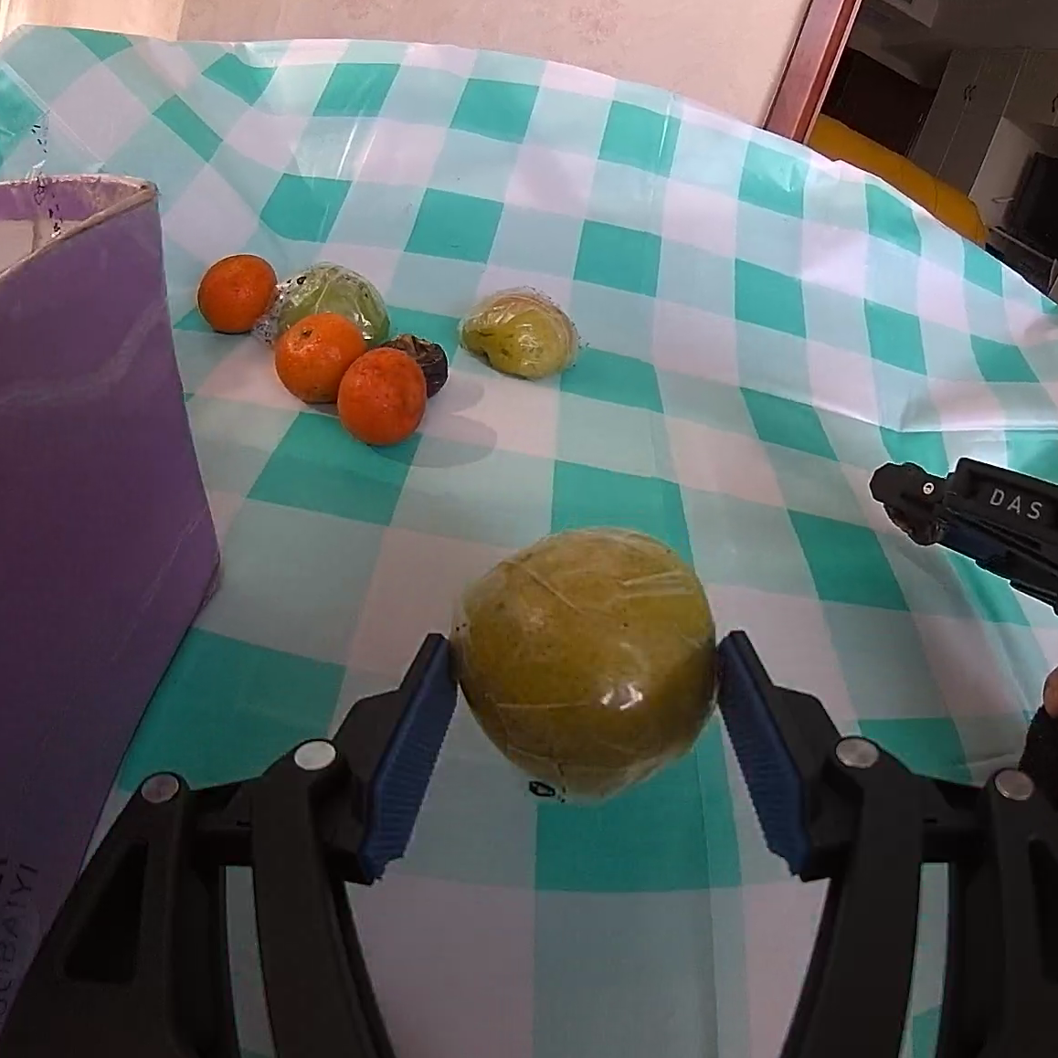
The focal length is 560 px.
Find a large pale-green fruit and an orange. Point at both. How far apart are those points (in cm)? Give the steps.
Large pale-green fruit: at (583, 645), depth ≈ 9.8 cm
Orange: at (319, 348), depth ≈ 21.0 cm
Difference across the image ≈ 14.4 cm
Depth difference = 21.0 − 9.8 = 11.2 cm
Distance = √(difference across the image² + depth difference²) = √(14.4² + 11.2²) = 18.2 cm
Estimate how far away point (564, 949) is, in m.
0.106
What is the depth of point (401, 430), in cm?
20.8
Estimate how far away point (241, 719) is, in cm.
12.5
